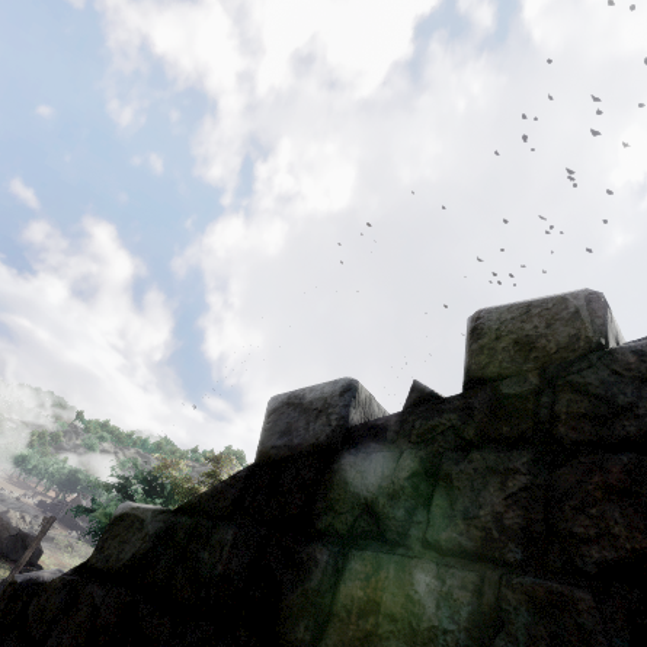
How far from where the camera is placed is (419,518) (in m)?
1.80

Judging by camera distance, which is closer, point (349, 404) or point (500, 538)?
point (500, 538)

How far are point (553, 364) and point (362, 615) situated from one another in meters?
1.29

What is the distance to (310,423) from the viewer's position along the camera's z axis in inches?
102

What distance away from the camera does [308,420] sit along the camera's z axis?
2.60 m

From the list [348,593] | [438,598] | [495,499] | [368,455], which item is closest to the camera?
[438,598]

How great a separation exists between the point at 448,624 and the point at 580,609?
1.43ft

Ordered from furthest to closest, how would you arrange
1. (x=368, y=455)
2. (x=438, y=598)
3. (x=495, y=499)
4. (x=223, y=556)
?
(x=223, y=556), (x=368, y=455), (x=495, y=499), (x=438, y=598)

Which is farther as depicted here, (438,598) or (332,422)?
(332,422)

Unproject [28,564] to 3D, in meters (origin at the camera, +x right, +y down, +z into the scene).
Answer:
(-25.69, 21.24, 41.11)

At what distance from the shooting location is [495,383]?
2.03 metres

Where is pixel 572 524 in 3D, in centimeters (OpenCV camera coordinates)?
(83, 67, 143)

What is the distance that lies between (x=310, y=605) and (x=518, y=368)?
136 centimetres

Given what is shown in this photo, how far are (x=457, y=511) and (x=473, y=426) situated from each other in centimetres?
38

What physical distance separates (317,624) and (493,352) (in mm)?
1401

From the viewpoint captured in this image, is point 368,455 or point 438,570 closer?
point 438,570

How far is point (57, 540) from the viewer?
6967 centimetres

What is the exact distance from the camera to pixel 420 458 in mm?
1998

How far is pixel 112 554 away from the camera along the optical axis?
2.89 metres

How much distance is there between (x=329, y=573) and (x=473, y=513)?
2.23 ft

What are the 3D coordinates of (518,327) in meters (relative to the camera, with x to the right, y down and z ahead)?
(0.90, 0.02, 2.09)

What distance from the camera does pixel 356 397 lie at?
2.55 metres

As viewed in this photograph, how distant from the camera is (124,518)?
308 cm
